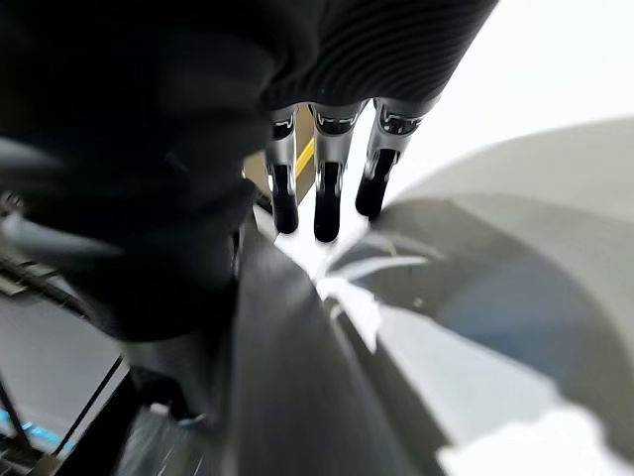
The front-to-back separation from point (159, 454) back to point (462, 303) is 4.5 cm.
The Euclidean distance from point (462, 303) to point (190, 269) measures 9.8 cm.
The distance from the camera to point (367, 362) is 11.1 cm.
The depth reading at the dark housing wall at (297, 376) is 8.8 cm.
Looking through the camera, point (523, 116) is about 12.4 cm away.
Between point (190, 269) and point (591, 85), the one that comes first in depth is point (190, 269).
